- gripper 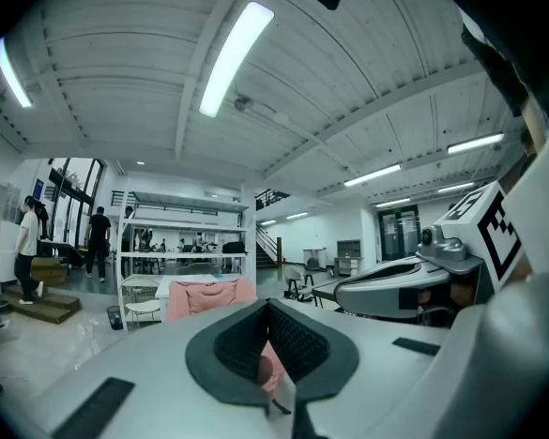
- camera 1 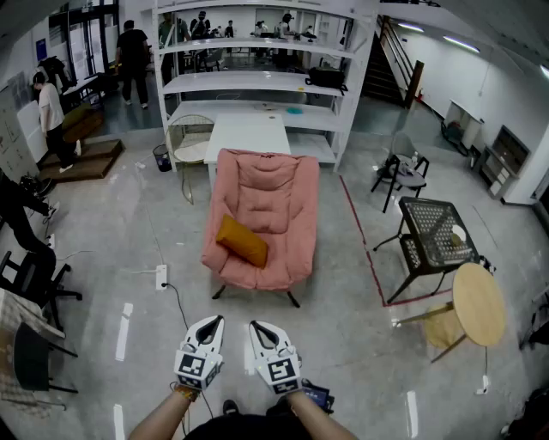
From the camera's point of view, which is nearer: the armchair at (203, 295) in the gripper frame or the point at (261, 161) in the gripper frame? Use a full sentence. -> Depth-wise, of the armchair at (203, 295) in the gripper frame and the point at (261, 161) in the gripper frame, the nearer is the armchair at (203, 295) in the gripper frame.
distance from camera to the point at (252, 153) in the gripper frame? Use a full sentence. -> The point at (252, 153) in the gripper frame is at a depth of 8.7 feet.
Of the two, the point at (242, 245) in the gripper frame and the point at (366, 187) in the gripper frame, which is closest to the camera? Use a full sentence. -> Measured from the camera, the closer of the point at (242, 245) in the gripper frame and the point at (366, 187) in the gripper frame is the point at (242, 245) in the gripper frame.
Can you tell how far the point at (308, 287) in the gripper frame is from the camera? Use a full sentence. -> The point at (308, 287) in the gripper frame appears at a camera distance of 7.3 feet.
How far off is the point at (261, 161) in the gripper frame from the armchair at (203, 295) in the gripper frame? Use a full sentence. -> The distance separating the armchair at (203, 295) in the gripper frame and the point at (261, 161) in the gripper frame is roughly 9.1 feet.
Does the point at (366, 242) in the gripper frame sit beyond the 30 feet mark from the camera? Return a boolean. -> false
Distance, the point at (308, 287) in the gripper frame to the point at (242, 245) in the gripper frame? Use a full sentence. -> Taking depth into account, the point at (308, 287) in the gripper frame and the point at (242, 245) in the gripper frame are 4.4 feet apart.
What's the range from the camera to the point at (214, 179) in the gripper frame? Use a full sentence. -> The distance from the camera to the point at (214, 179) in the gripper frame comes out to 10.0 feet.
